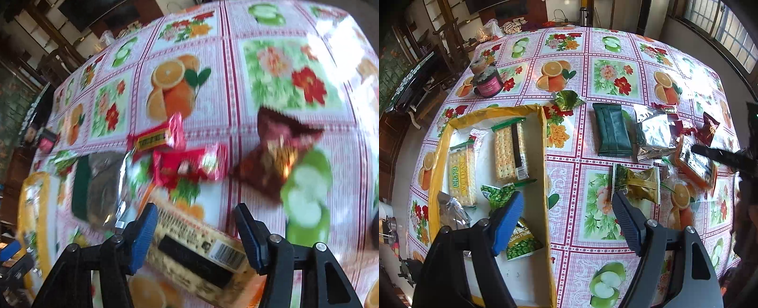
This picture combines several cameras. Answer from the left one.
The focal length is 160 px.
1. I'm wondering how far point (206,52) is from the dark red packet at (272,154). (in mm)
140
2. Give the 3D distance separating point (67,158) and point (121,47). (in mm)
230
3. Which sits in front relative to the camera, point (243,220) or point (58,147)?
point (243,220)
4. How far back from the lens is point (182,291) in mm?
104
5. Range to point (203,212) in mm?
128
6. What depth does the camera see the dark red packet at (272,154) at in mm?
95
7. For this image, determine the depth of point (206,52). (in mm)
164
